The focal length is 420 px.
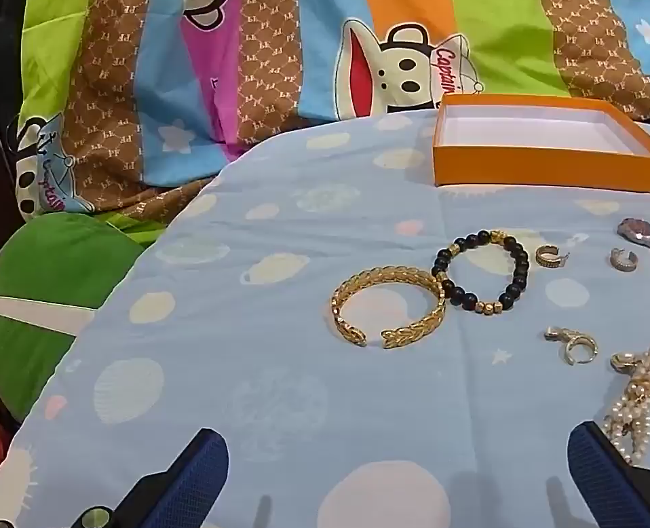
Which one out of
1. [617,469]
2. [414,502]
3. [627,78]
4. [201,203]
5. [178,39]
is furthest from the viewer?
[178,39]

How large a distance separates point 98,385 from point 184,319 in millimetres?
69

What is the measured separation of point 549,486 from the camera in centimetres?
11.7

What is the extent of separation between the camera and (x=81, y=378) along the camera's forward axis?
0.22 m

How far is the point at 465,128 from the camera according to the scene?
432mm

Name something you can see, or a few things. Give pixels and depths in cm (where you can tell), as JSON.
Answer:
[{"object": "gold cuff bracelet", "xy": [387, 306]}, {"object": "black bead bracelet", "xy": [480, 277]}, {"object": "green cushion", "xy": [48, 299], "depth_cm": 43.4}, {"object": "blue planet-print sheet", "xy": [394, 380], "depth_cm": 17.6}, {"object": "orange box", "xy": [551, 146]}, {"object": "pearl bracelet", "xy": [637, 396]}]

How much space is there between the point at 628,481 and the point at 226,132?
683mm

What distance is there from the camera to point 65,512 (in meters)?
0.15

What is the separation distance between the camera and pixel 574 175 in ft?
0.91

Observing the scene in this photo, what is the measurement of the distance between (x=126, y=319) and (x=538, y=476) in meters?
0.26

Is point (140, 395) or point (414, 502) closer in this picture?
point (414, 502)

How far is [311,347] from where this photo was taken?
0.673ft

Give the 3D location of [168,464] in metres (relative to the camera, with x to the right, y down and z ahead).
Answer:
(-0.074, 0.086, 0.163)

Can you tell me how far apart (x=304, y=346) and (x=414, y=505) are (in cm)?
10.0

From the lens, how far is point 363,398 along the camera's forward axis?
172mm

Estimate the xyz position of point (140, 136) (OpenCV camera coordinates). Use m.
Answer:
(-0.290, -0.199, 0.585)

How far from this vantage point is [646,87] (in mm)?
431

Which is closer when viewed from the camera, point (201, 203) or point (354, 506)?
point (354, 506)
